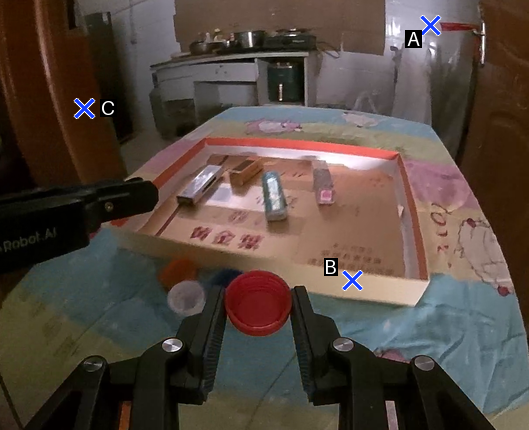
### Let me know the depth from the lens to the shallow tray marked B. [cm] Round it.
Estimated at 18 centimetres.

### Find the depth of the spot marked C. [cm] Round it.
Roughly 30 centimetres.

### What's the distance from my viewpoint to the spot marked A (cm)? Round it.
Its depth is about 136 centimetres.

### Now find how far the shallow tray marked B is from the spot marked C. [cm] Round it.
roughly 40 centimetres

